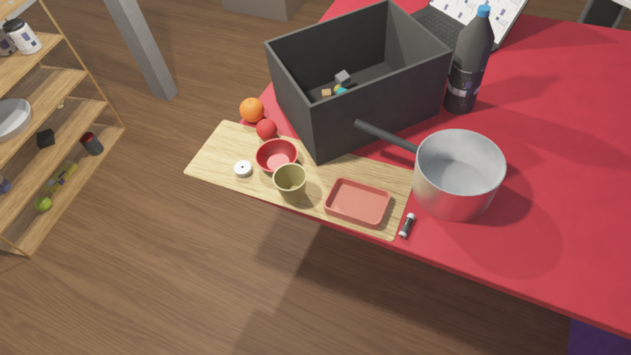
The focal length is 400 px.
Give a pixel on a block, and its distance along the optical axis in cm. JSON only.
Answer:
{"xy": [342, 78], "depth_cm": 120.1}

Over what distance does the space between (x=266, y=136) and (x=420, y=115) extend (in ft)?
1.451

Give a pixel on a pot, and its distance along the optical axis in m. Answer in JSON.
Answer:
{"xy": [451, 171], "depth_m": 1.043}

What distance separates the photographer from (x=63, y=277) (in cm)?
166.5

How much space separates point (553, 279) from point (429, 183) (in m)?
0.330

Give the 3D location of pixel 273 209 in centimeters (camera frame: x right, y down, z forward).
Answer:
(-18.7, 14.3, 178.1)

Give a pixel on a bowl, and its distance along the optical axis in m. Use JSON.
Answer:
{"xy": [275, 154], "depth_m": 1.129}

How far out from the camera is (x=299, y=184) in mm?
1047

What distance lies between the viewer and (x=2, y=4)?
150.8cm

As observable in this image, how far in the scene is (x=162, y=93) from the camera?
224.3 centimetres

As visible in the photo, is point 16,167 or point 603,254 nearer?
point 603,254

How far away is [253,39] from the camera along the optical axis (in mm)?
2578

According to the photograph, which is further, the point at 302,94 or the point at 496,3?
the point at 496,3

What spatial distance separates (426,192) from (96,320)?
1.365 meters

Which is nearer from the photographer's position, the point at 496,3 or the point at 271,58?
the point at 271,58

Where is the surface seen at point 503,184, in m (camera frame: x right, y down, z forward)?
(0.479, 0.017, 1.014)

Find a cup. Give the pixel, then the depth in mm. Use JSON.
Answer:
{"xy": [291, 181], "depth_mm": 1047}

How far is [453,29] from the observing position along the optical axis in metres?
1.397

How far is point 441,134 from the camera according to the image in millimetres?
990

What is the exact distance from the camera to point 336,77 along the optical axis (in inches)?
47.46

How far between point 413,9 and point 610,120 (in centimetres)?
77.1
